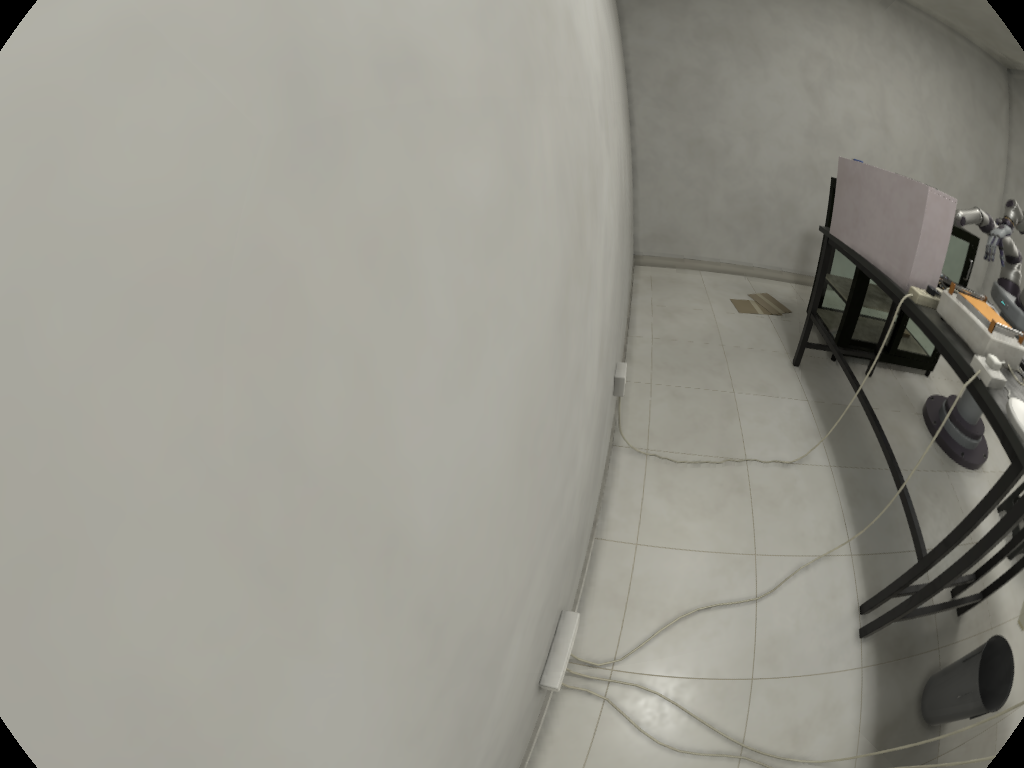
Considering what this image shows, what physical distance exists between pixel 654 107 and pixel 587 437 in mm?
2584

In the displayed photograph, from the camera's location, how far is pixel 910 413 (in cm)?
110.9

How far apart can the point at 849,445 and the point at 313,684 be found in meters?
1.842

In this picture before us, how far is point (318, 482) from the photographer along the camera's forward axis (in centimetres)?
7.0

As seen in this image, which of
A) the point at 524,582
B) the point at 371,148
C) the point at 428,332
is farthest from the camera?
the point at 524,582

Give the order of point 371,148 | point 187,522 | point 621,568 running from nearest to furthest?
point 187,522 → point 371,148 → point 621,568

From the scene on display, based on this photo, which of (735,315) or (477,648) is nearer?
(477,648)

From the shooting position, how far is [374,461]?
89mm

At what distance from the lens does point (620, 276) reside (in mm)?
1050

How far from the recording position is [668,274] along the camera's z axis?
2554mm

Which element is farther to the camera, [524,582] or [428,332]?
[524,582]

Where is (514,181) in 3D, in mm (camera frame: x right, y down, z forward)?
(1, -98, 160)

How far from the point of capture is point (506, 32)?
12.4cm

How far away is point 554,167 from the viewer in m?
0.228

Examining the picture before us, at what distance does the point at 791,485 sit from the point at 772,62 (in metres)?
2.692

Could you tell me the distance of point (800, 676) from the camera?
1.816 ft

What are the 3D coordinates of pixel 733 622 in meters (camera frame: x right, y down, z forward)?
(0.627, 0.675, 0.755)

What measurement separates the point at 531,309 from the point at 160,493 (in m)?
0.192

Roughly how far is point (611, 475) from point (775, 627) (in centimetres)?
77.9

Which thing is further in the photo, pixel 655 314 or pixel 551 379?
pixel 655 314

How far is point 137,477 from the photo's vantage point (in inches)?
1.27

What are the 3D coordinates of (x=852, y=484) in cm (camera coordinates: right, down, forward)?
(133.4, 39.4, 96.5)

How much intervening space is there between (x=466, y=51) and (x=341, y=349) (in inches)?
4.79
